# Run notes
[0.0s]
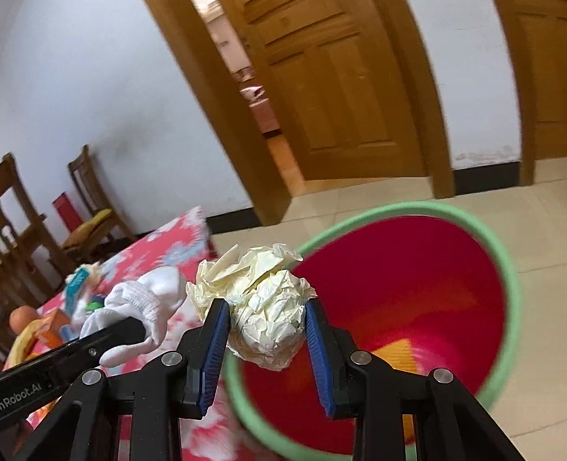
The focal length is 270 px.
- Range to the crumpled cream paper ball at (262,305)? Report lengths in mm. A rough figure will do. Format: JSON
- {"estimate_mm": 110}
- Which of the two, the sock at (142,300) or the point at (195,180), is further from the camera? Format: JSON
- {"estimate": "point at (195,180)"}
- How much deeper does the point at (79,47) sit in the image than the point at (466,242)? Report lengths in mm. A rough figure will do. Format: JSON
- {"estimate_mm": 805}
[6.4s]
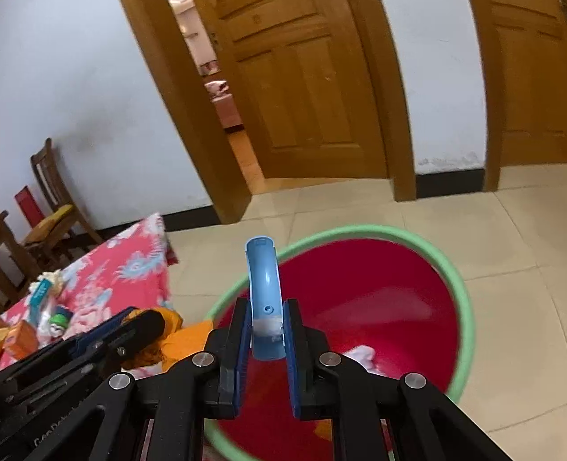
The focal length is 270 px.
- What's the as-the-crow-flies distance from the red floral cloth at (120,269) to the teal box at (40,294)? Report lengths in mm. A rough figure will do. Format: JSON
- {"estimate_mm": 139}
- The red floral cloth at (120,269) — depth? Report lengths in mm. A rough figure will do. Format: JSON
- {"estimate_mm": 351}
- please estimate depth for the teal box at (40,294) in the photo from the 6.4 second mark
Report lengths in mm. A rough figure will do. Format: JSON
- {"estimate_mm": 270}
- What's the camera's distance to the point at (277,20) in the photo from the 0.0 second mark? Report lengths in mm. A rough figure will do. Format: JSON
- {"estimate_mm": 1088}
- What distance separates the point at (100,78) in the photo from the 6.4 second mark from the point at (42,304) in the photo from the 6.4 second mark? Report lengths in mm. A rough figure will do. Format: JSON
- {"estimate_mm": 1266}
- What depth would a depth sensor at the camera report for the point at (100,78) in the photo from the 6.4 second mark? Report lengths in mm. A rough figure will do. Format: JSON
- {"estimate_mm": 989}
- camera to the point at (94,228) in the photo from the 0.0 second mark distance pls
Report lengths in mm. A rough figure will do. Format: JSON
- {"estimate_mm": 1480}
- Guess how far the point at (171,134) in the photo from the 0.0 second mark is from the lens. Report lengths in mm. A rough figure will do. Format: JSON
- {"estimate_mm": 1283}
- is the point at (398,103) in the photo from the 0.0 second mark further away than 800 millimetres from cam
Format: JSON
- {"estimate": true}
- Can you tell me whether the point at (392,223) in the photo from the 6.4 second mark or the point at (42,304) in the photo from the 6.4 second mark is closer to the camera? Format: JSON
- {"estimate": "point at (42,304) in the photo from the 6.4 second mark"}
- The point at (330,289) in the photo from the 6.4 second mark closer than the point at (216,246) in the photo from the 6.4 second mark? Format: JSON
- {"estimate": true}
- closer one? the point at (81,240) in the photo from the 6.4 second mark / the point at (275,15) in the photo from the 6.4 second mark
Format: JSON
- {"estimate": "point at (275,15) in the photo from the 6.4 second mark"}
